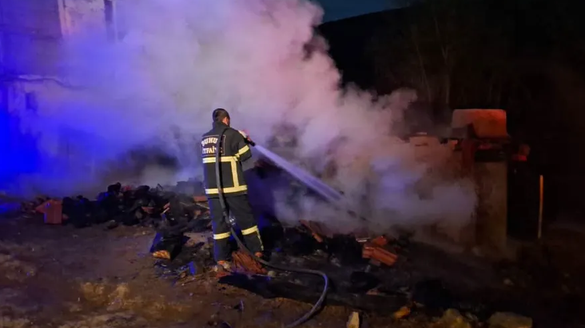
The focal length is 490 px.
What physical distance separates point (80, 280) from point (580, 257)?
25.1 feet

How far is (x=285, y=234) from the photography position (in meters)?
7.33

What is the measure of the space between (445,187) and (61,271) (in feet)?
17.9

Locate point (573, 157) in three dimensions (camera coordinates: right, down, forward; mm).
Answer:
(7929, -198, 13784)

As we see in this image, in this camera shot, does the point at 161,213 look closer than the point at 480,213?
No

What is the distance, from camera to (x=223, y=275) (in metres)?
5.83

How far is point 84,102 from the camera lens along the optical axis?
1211 centimetres

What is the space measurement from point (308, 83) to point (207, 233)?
124 inches

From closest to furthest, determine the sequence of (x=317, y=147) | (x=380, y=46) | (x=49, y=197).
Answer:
(x=317, y=147), (x=49, y=197), (x=380, y=46)

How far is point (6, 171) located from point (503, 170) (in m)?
11.9

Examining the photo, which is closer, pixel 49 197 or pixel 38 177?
pixel 49 197

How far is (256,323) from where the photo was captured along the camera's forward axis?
462 centimetres

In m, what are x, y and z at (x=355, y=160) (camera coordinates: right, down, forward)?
(1.05, -0.06, 8.11)

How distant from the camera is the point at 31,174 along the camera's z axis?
1255 cm

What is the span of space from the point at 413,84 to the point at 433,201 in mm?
10648

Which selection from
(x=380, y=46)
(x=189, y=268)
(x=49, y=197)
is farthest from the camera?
(x=380, y=46)

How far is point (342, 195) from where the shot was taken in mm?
8223

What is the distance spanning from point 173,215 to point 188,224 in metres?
0.57

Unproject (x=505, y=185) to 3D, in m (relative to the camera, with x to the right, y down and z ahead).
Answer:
(3.20, 0.32, 7.35)

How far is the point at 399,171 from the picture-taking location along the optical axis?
25.4 ft

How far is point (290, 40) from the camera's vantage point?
8.69 m

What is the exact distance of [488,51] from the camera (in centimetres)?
1621

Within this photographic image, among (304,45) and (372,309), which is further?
(304,45)
